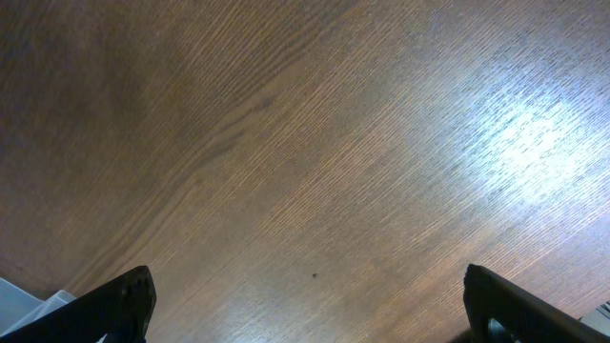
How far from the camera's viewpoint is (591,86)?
23.9 cm

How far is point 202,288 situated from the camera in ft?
1.045

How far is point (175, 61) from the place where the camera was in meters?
0.244

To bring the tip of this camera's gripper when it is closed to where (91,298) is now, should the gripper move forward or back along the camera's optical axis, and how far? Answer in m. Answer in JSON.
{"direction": "back", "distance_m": 0.022}

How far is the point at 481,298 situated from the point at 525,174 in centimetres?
23.6

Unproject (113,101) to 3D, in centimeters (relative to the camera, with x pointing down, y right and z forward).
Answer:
(-5.8, -15.7, 25.7)

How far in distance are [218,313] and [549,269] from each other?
335 mm

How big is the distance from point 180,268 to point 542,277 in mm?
358

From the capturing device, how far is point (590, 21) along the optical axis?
0.225 meters

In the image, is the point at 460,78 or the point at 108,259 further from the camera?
the point at 108,259

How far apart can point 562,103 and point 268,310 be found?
326 millimetres

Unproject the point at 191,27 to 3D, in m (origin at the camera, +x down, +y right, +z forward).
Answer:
(-0.110, -0.085, 0.235)

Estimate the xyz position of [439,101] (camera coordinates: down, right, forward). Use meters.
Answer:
(-0.055, 0.111, 0.247)

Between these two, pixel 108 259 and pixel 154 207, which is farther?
pixel 108 259

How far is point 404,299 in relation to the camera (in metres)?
0.314

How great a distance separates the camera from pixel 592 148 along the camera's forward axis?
255 millimetres

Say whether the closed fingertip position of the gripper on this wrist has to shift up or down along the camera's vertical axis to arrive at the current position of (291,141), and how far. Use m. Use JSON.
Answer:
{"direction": "up", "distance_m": 0.059}

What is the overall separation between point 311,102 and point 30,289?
1.170 ft

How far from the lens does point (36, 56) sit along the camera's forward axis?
0.809ft

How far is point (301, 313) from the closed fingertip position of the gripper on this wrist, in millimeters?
258

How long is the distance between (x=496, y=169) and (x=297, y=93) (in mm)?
181

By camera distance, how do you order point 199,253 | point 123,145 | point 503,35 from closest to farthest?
1. point 503,35
2. point 123,145
3. point 199,253

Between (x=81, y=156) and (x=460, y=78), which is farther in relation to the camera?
(x=81, y=156)

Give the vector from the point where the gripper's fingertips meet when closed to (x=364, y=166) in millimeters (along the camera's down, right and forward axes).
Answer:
(-38, 54, 173)

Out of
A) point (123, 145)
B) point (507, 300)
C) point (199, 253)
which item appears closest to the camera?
point (507, 300)

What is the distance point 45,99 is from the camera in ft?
0.846

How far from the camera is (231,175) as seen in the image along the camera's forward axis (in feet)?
0.902
